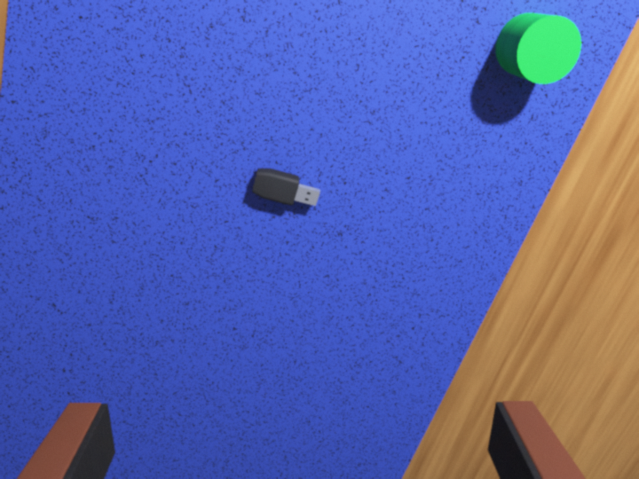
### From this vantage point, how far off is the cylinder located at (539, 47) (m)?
Depth: 0.244 meters.

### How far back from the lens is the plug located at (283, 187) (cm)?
It's roughly 28.0 centimeters from the lens.

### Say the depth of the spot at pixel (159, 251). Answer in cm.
The depth is 30.1 centimeters.

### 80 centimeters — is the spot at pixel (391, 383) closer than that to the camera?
yep

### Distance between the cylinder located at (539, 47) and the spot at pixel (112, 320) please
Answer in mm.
My estimate is 266 millimeters.

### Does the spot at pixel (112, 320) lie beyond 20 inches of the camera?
nope

